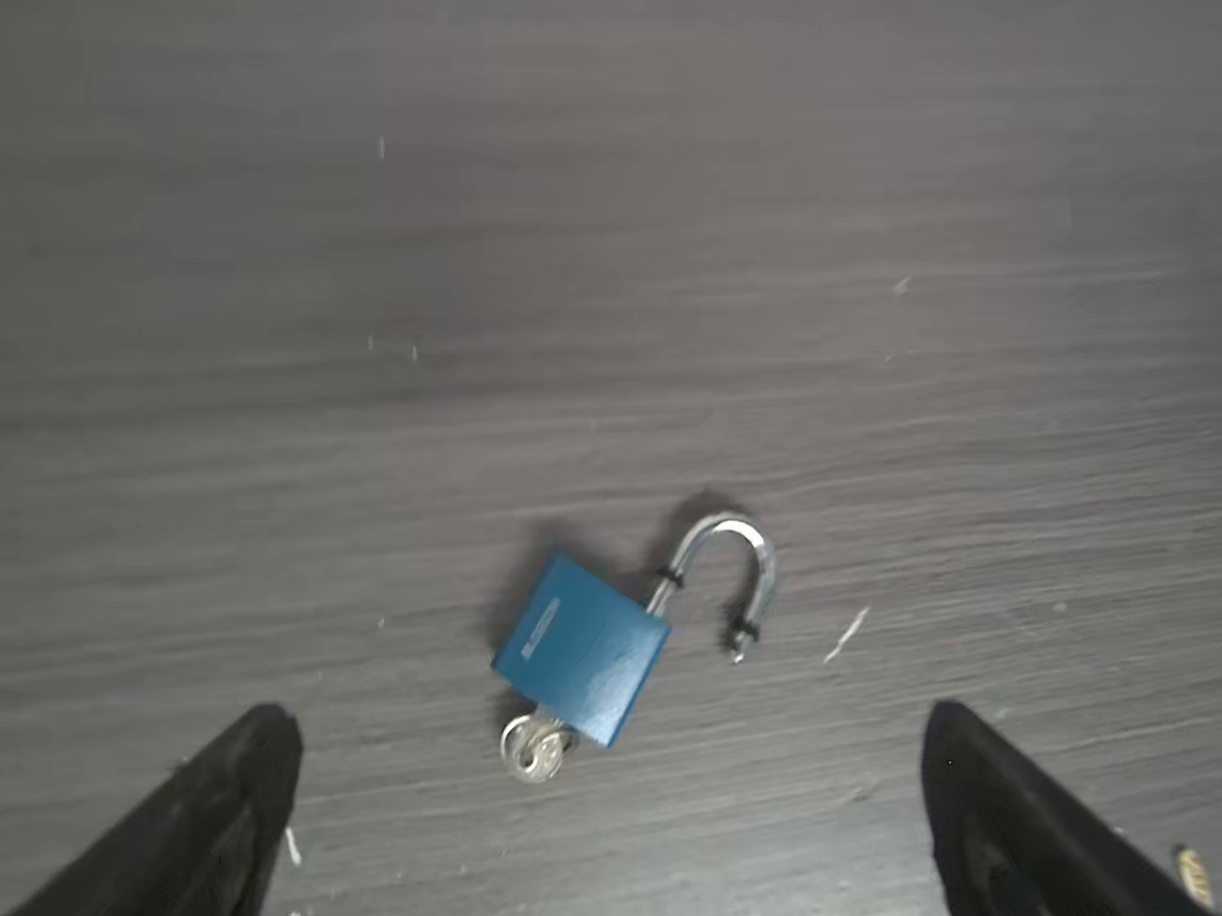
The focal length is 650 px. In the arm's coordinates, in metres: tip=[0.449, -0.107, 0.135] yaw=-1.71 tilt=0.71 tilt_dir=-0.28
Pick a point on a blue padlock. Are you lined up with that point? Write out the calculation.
Blue padlock: at (586, 645)
Going straight down, the gripper lands at: (552, 640)
Error right in the image ≈ 0.010 m
Error up in the image ≈ -0.002 m
Image right, in the arm's axes = (cos(yaw), sin(yaw)) = (cos(-1.71), sin(-1.71)) = (-0.139, -0.990)
Image up, in the arm's axes = (-sin(yaw), cos(yaw)) = (0.990, -0.139)
Move = error right · image right + error up · image up = 0.010 · (-0.139, -0.990) + (-0.002) · (0.990, -0.139) = (-0.003, -0.010) m
New position = tip + move = (0.449, -0.107) + (-0.003, -0.010) = (0.446, -0.117) m
Length of the move = √((-0.003)² + (-0.010)²) = 0.010 m
Lined up (within 0.02 m)? 0.010 < 0.02, so yes
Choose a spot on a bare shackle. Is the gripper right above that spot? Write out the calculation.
Bare shackle: at (720, 525)
Going straight down, the gripper lands at: (552, 640)
Error right in the image ≈ 0.059 m
Error up in the image ≈ 0.033 m
Image right, in the arm's axes = (cos(yaw), sin(yaw)) = (cos(-1.71), sin(-1.71)) = (-0.139, -0.990)
Image up, in the arm's axes = (-sin(yaw), cos(yaw)) = (0.990, -0.139)
Move = error right · image right + error up · image up = 0.059 · (-0.139, -0.990) + 0.033 · (0.990, -0.139) = (0.024, -0.063) m
New position = tip + move = (0.449, -0.107) + (0.024, -0.063) = (0.473, -0.170) m
Length of the move = √(0.024² + (-0.063)²) = 0.067 m
Lined up (within 0.02 m)? 0.067 ≥ 0.02, so no
